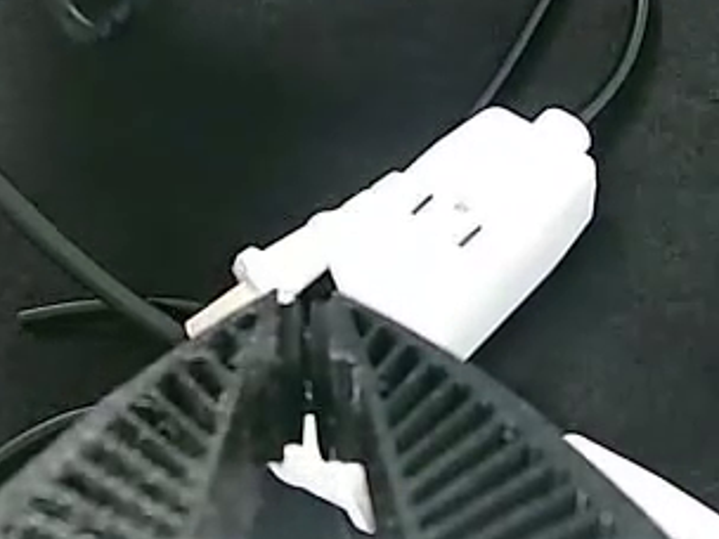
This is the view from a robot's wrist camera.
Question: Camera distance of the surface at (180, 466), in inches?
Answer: Maybe 4.1 inches.

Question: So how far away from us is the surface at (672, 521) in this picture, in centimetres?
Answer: Maybe 17.5 centimetres.

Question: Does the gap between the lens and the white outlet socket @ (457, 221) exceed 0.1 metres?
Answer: Yes

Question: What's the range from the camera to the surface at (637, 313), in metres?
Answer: Depth: 0.207 metres.

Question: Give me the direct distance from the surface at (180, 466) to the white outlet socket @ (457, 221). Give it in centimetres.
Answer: My estimate is 10.3 centimetres.

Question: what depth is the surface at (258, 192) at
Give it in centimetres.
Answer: About 22.8 centimetres from the camera.

